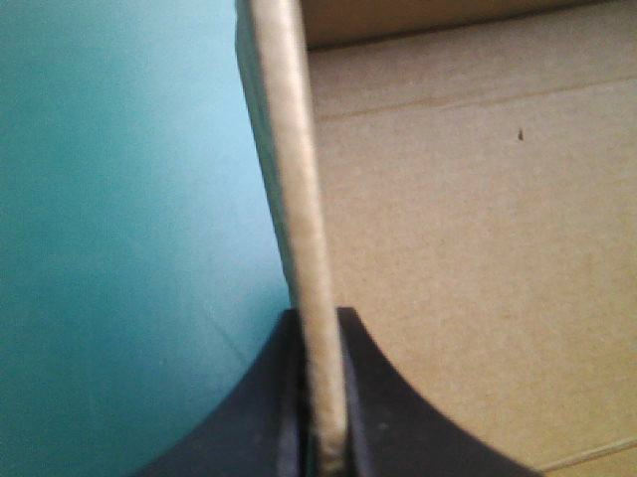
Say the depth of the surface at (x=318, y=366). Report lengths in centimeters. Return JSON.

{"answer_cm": 7.4}

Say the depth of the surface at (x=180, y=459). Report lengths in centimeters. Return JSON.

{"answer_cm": 6.2}

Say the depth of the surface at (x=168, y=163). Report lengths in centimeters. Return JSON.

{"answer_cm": 34.6}

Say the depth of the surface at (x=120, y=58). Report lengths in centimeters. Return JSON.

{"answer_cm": 37.7}

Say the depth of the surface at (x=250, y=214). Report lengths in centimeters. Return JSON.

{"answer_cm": 33.8}

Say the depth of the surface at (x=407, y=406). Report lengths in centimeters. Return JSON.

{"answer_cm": 7.4}

